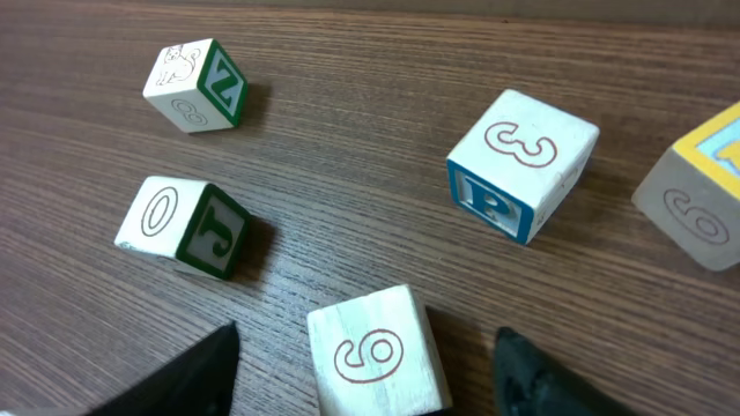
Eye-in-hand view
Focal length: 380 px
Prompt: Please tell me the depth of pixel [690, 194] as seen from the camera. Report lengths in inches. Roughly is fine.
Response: 4 in, roughly.

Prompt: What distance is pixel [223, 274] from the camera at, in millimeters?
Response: About 146 mm.

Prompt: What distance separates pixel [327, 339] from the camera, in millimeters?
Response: I'd estimate 97 mm.

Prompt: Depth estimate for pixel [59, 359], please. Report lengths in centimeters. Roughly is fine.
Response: 16 cm, roughly.

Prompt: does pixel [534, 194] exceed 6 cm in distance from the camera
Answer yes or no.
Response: yes

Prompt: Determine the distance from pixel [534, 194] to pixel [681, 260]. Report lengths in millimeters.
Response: Estimated: 52 mm.

